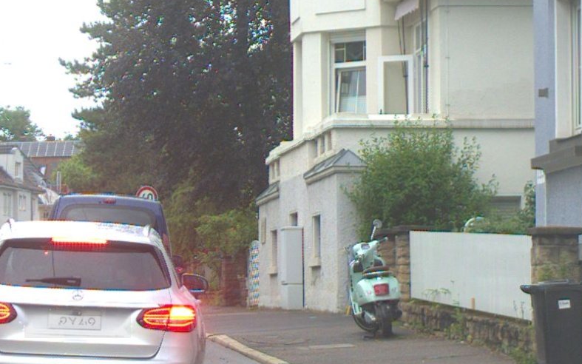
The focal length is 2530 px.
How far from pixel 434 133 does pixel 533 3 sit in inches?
105

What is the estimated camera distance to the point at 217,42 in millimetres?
53108

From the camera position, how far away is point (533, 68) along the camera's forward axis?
41020 millimetres

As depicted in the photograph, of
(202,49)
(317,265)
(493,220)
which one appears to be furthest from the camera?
(202,49)

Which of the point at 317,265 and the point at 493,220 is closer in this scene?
the point at 493,220

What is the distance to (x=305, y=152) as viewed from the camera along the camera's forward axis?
46.6m

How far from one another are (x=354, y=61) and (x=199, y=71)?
8537 mm

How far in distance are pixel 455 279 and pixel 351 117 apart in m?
8.69

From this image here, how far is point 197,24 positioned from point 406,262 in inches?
924

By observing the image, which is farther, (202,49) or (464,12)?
(202,49)

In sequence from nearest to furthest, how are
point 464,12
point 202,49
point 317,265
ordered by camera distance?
1. point 464,12
2. point 317,265
3. point 202,49

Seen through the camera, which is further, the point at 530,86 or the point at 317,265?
the point at 317,265

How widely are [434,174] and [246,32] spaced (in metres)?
14.8

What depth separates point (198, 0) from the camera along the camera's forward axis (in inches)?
2109

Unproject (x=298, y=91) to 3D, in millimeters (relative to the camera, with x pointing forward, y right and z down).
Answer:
(53136, 155, -1889)

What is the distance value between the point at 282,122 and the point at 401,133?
38.2 ft

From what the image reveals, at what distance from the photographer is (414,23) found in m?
43.6

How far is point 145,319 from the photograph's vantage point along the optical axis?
53.6 ft

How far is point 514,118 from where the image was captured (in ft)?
134

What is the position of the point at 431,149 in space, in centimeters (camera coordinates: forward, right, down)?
(3941, 217, -49)

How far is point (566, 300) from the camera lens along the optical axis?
22.4 meters

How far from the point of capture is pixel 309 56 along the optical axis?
176 ft

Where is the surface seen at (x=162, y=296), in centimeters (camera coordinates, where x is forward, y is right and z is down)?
(1640, -83, 73)
